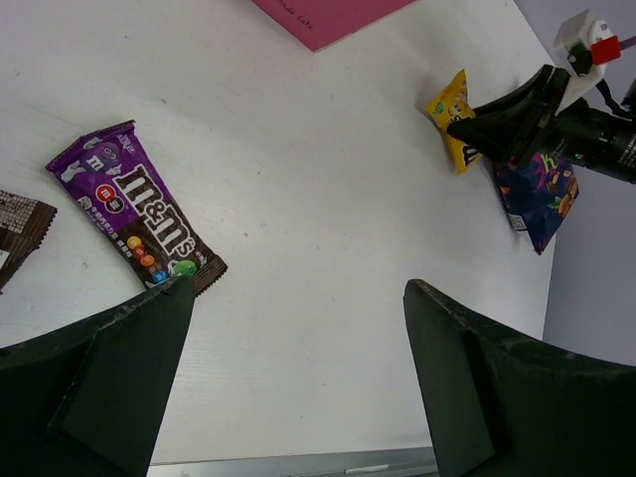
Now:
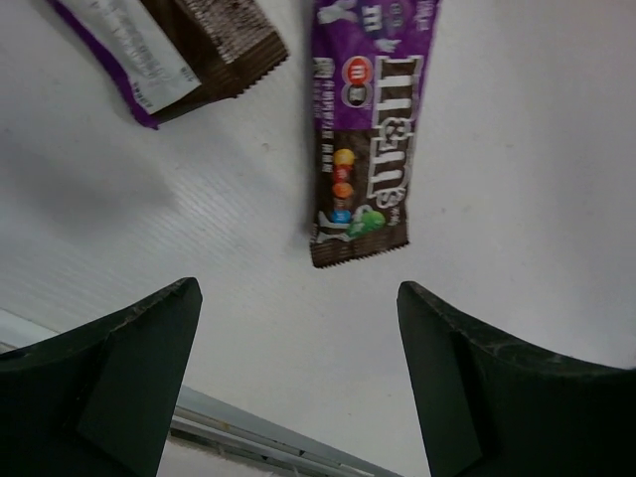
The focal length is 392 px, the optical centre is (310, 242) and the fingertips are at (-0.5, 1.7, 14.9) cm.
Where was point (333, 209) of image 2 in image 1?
[151, 275]
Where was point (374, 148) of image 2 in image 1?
[149, 226]
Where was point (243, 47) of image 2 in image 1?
[24, 220]
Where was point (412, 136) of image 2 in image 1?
[171, 206]
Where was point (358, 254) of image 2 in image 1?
[198, 292]
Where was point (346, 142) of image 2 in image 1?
[129, 233]
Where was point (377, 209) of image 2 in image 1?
[182, 259]
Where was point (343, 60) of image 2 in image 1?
[93, 192]
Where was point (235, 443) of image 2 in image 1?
out of view
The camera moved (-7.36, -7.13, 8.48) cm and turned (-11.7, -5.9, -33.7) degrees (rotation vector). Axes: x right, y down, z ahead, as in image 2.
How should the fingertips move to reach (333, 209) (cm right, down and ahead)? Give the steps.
In image 1: (151, 275)
Lens distortion: small
Without the rotation = (151, 275) rotated by (11.7, 5.9, 33.7) degrees = (222, 117)
Parallax in x = 222 - 333 = -111 px
Pixels from centre = 222 - 310 = -88 px
Depth = (focal length * move right - pixels from centre * move ahead) / parallax = (392 * (-7.36) - (-88) * 8.48) / (-111) = (-2885.12 - (-746.24)) / (-111) = -2138.88 / (-111) = 19.3 cm
Right of the camera = (x - centre x) * depth / focal length = (333 - 310) * 19.3 / 392 = 1.1 cm
Down from the camera = (y - centre y) * depth / focal length = (209 - 242) * 19.3 / 392 = -1.6 cm
From the fingertips = (right, down, depth) - fingertips = (1.1, -1.6, 19.3) - (-0.5, 1.7, 14.9) = (1.6, -3.3, 4.4) cm
If I closed now, would that point be between the fingertips? no
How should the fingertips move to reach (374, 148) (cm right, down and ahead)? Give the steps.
In image 1: (149, 226)
Lens distortion: small
Without the rotation = (149, 226) rotated by (11.7, 5.9, 33.7) degrees = (245, 72)
Parallax in x = 245 - 374 = -129 px
Pixels from centre = 245 - 310 = -65 px
Depth = (focal length * move right - pixels from centre * move ahead) / parallax = (392 * (-7.36) - (-65) * 8.48) / (-129) = (-2885.12 - (-551.2)) / (-129) = -2333.92 / (-129) = 18.1 cm
Right of the camera = (x - centre x) * depth / focal length = (374 - 310) * 18.1 / 392 = 3.0 cm
Down from the camera = (y - centre y) * depth / focal length = (148 - 242) * 18.1 / 392 = -4.3 cm
From the fingertips = (right, down, depth) - fingertips = (3.0, -4.3, 18.1) - (-0.5, 1.7, 14.9) = (3.5, -6.0, 3.2) cm
If I closed now, would that point be between the fingertips? no
